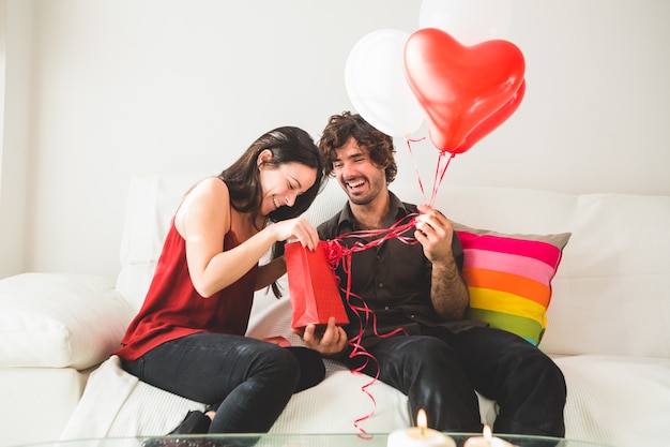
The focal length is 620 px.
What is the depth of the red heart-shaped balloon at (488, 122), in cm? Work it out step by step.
Endpoints: (453, 156), (526, 85)
True span ≈ 25.9 cm
Apparent span = √((526 − 453)² + (156 − 85)²) = 102 px
Distance = focal length × true span ÷ apparent span = 620 × 25.9 ÷ 102 = 157.4 cm
